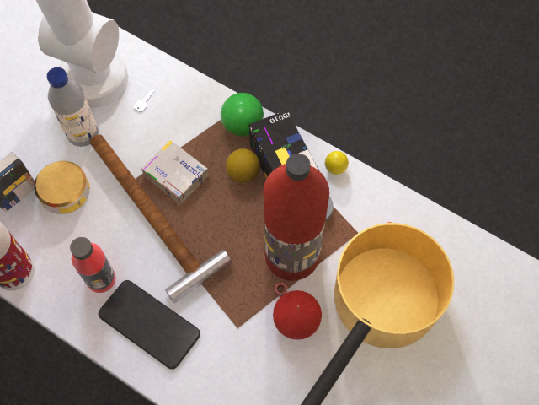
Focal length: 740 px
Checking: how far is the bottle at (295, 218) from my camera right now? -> Around 0.96 m
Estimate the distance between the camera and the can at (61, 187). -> Around 1.21 m
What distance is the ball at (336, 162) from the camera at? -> Around 1.22 m
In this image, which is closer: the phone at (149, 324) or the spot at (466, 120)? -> The phone at (149, 324)
